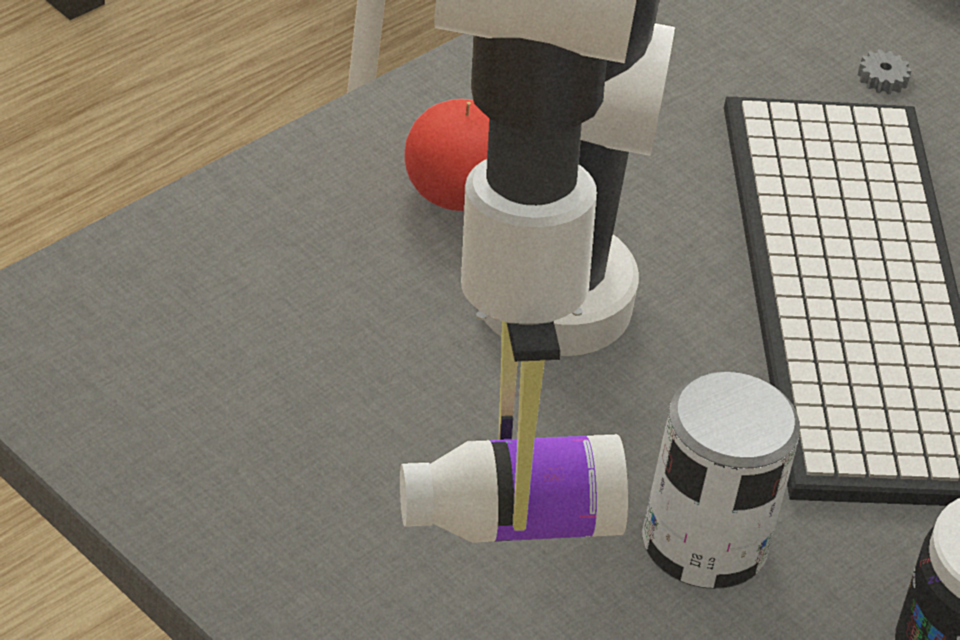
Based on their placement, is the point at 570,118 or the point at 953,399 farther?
the point at 953,399

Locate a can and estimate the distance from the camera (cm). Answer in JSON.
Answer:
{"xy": [720, 479], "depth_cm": 173.4}

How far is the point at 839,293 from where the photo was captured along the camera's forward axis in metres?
1.97

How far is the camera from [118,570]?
1.78 metres

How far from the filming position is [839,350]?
1.93 meters

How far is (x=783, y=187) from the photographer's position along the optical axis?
204.2cm

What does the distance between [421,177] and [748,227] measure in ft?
0.70

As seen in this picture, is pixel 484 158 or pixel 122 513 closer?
pixel 122 513

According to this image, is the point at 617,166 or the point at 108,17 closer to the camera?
the point at 617,166

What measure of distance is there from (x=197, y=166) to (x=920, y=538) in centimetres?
165.7

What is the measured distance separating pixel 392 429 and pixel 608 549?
15.2cm

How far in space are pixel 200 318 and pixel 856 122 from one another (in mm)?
479

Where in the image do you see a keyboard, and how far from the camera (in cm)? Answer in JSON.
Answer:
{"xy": [852, 295], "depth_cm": 197.0}

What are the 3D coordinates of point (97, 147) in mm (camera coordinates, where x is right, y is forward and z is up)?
(-413, 3383, 186)

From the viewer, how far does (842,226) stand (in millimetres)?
2017

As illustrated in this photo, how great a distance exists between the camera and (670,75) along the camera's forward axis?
2.13 meters

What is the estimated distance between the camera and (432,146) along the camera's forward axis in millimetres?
1968

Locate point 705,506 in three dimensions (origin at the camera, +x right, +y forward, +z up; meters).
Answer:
(0.126, 1.752, -0.104)

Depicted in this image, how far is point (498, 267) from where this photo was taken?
1.40 metres
